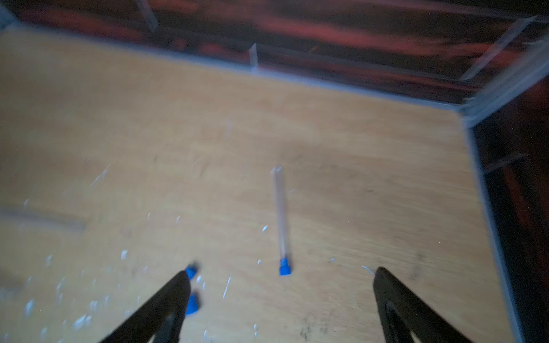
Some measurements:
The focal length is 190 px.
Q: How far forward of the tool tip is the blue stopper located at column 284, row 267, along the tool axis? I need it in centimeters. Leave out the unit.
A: 12.3
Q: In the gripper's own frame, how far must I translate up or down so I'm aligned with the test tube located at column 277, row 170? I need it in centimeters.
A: down: 6.6
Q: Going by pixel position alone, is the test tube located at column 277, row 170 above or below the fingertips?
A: Above
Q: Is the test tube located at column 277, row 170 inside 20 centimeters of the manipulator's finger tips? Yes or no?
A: No
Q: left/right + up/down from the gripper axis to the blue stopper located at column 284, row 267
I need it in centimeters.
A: right: 0.8, down: 14.9
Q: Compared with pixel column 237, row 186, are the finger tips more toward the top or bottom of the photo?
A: Bottom
